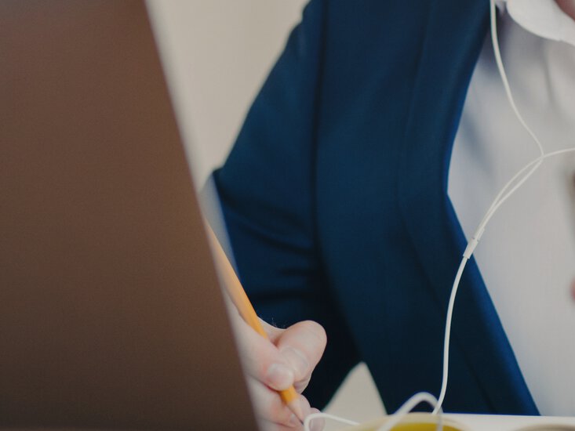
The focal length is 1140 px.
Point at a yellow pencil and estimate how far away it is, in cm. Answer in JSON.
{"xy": [245, 306], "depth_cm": 64.8}
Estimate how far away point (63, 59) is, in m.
0.466
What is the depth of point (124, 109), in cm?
46.1
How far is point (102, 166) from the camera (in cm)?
46.9
